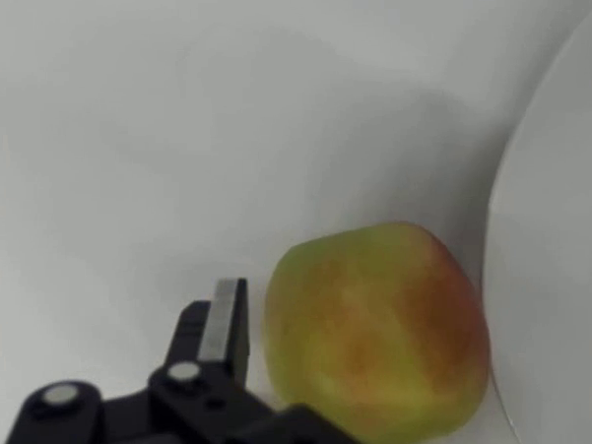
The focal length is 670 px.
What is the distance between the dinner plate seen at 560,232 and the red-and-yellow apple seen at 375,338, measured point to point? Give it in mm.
Approx. 78 mm
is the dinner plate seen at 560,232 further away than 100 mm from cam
Yes
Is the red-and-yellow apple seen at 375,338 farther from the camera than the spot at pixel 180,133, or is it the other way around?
The spot at pixel 180,133
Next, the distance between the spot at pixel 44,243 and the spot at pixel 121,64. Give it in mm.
Approx. 74 mm
